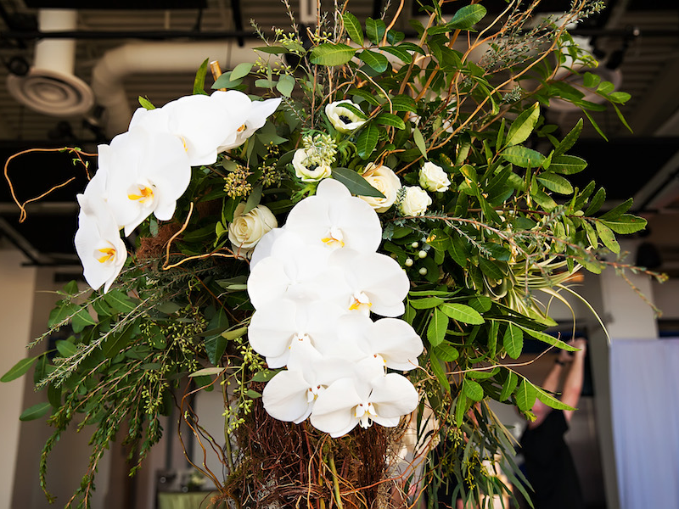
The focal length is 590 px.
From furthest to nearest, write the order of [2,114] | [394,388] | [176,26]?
1. [2,114]
2. [176,26]
3. [394,388]

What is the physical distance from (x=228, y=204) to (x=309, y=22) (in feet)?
8.46

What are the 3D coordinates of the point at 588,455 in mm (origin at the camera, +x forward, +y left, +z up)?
(7236, -3033, -2455)

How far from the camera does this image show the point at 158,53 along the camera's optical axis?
3638 millimetres

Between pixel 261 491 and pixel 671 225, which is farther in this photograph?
pixel 671 225

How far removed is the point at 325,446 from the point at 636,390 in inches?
203

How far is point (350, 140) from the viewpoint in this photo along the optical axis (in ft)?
2.21

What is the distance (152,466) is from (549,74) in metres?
9.72

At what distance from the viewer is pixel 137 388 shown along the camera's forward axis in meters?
0.74

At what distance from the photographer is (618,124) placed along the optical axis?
520 centimetres

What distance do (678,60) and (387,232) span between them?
4657 mm

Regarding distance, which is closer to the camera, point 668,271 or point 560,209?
point 560,209

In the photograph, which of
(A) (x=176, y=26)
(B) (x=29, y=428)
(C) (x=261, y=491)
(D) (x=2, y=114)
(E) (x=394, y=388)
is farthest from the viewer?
(B) (x=29, y=428)

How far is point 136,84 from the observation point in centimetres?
460

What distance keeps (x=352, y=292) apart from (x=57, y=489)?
26.0 feet

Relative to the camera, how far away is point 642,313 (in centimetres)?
596

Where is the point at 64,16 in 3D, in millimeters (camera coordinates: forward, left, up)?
(3405, 1597, 1381)

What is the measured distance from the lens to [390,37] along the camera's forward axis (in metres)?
0.68

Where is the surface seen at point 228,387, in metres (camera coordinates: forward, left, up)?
(0.70, 0.13, -0.16)

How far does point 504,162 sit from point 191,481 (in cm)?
857

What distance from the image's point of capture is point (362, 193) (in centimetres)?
60

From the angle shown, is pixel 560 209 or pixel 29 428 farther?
pixel 29 428

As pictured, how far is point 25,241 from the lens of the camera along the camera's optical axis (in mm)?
5800
